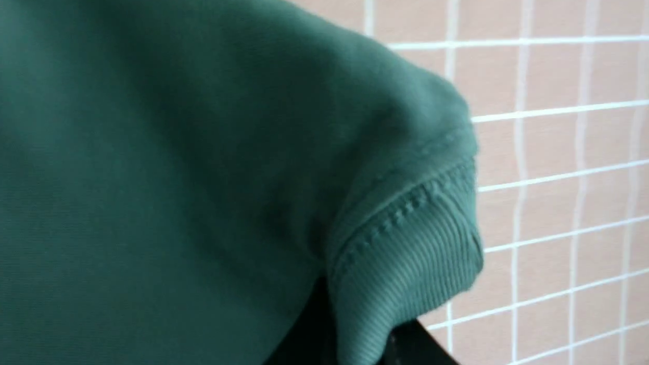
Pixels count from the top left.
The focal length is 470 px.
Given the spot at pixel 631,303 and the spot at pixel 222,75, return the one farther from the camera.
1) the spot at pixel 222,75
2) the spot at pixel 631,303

2) the spot at pixel 631,303

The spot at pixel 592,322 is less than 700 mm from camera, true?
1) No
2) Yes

2) Yes

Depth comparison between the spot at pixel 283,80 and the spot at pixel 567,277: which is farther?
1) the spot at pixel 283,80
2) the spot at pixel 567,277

2) the spot at pixel 567,277

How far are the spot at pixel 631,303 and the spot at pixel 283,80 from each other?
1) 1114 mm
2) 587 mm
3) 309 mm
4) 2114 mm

3) 309 mm

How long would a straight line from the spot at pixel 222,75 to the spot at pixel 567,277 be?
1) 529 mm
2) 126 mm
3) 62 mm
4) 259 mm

4) 259 mm

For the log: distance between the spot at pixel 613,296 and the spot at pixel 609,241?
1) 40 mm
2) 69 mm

1) 40 mm

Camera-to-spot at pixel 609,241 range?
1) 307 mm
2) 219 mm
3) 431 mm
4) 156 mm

1) 307 mm

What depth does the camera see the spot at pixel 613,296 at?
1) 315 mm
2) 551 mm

1) 315 mm

